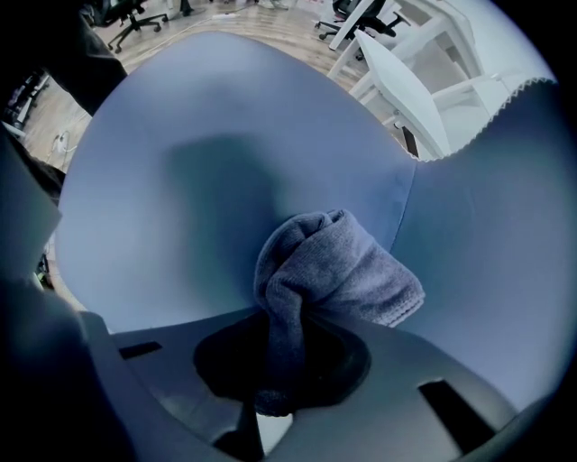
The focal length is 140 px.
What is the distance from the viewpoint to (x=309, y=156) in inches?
4.26

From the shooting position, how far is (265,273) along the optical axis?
0.100m

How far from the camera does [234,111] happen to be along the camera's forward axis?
8.9 cm

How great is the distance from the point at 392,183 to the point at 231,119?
178mm

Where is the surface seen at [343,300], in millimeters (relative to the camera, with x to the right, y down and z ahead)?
(46, 56, 103)

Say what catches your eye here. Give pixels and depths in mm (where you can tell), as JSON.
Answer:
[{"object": "seat", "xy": [181, 181], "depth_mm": 84}, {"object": "cloth", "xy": [335, 270]}]

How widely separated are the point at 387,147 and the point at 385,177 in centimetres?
4.4

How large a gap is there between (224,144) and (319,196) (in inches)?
3.46

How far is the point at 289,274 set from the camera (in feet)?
0.321

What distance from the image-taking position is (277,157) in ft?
0.332

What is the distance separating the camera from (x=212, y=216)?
0.091 metres

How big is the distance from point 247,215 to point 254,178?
0.095 ft

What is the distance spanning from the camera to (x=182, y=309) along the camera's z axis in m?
0.087

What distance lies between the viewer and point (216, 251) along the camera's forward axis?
0.303 feet

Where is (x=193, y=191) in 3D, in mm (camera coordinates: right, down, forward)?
(-71, -31, 87)

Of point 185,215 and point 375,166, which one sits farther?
point 375,166

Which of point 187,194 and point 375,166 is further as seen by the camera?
point 375,166
